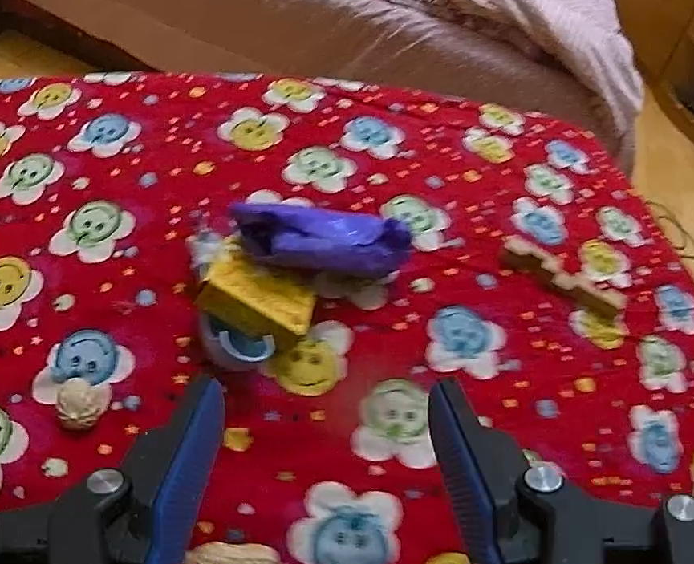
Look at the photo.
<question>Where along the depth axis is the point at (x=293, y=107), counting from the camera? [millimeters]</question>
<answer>297 millimeters.</answer>
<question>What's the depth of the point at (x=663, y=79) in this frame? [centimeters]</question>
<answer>219.7 centimeters.</answer>
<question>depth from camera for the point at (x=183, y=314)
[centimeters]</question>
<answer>19.3 centimeters.</answer>
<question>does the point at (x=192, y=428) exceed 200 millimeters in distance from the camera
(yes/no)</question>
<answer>No.</answer>
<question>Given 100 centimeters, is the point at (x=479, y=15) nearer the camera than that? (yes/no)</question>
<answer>Yes.</answer>
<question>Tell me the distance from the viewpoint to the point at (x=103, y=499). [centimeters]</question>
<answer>7.0 centimeters.</answer>
